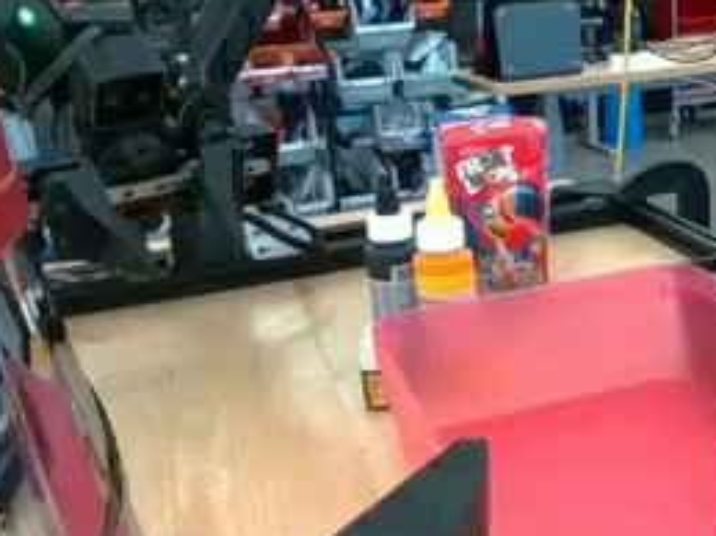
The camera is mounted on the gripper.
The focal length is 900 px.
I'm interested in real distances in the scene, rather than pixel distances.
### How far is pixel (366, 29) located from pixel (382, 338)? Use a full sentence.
Measured point to point, pixel (366, 29) and pixel (382, 338) are 2.180 m apart.

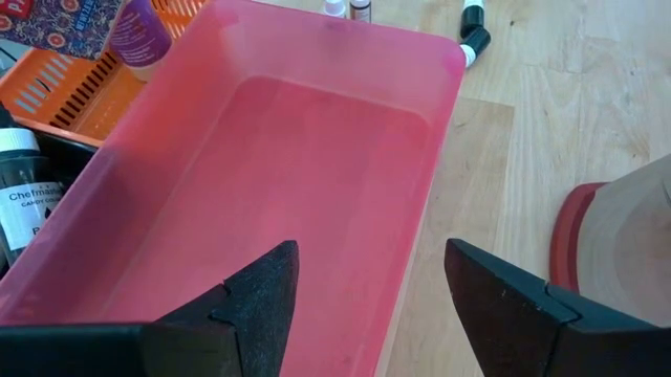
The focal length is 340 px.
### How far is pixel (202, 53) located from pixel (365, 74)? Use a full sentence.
Measured point to point, pixel (202, 53) and pixel (365, 74) are 0.121 m apart.

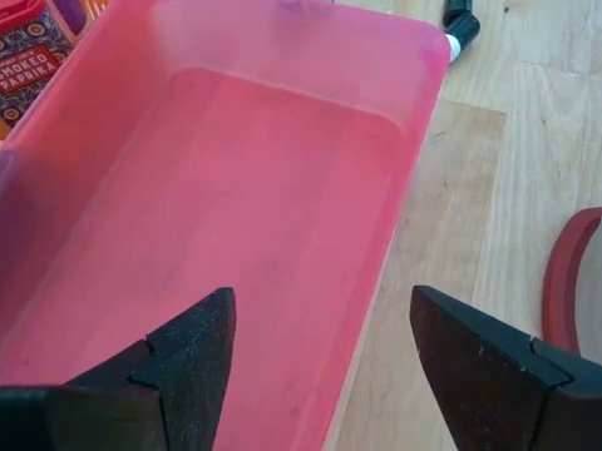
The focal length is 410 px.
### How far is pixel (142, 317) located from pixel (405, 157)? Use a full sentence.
Measured point to point, pixel (142, 317) and pixel (405, 157) are 0.179 m apart.

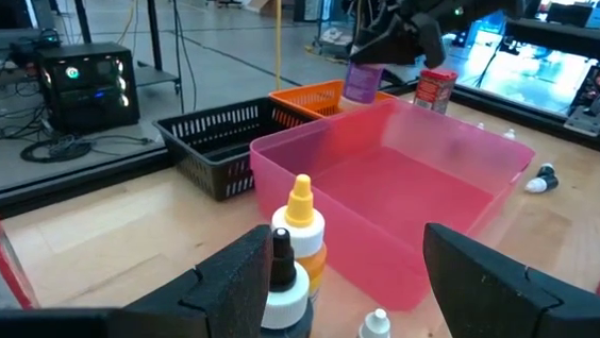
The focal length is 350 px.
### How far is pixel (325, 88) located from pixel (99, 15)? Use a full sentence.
Measured point to point, pixel (325, 88) and pixel (99, 15) are 4.125 m apart.

